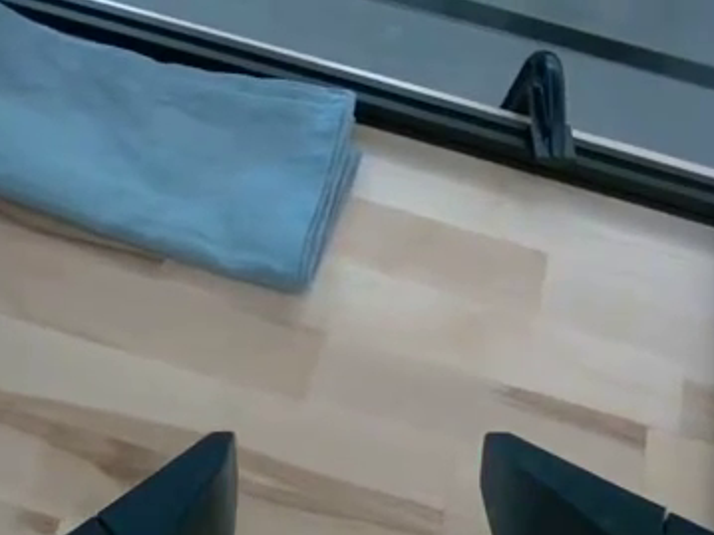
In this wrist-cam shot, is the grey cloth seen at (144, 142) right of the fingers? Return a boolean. False
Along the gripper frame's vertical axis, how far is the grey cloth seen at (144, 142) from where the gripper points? 1.4 in up.
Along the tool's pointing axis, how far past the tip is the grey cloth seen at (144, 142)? About 12.1 in.
